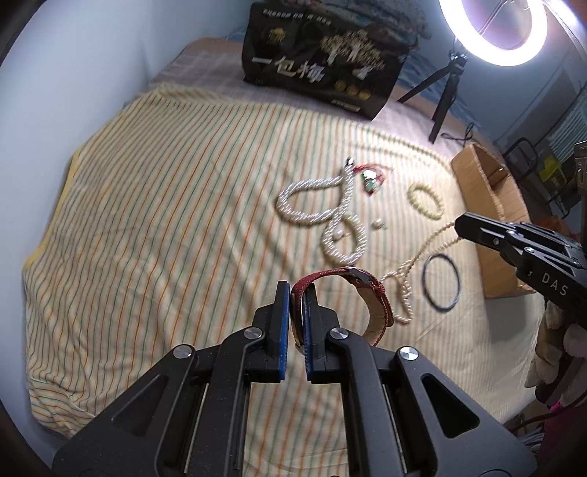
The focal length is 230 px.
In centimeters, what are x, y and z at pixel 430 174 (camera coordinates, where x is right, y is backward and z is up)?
(21.4, -30.2, 8.9)

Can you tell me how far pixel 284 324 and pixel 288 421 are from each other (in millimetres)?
133

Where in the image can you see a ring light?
[495, 29]

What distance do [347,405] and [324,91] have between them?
1.216 feet

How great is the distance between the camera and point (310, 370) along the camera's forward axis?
6.6 centimetres

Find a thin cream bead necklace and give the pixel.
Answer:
(421, 257)

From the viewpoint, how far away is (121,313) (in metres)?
0.14

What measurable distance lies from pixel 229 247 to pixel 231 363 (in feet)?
0.45

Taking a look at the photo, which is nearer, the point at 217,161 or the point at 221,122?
the point at 217,161

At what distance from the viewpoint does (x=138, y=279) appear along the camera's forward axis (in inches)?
6.30

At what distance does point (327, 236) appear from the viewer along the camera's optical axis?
0.21 m

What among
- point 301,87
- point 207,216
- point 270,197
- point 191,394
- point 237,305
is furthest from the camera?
point 301,87

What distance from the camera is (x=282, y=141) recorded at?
0.850 feet

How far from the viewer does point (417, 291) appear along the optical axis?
0.21 metres

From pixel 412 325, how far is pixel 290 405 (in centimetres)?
14.2

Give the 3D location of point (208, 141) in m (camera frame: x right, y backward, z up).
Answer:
(-0.098, -0.232, 0.104)

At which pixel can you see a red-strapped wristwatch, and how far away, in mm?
(371, 293), 122 mm

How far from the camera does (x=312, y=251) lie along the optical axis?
0.21 metres

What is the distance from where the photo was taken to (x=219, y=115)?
0.837 feet

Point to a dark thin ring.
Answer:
(440,282)

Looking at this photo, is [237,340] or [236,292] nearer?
[237,340]
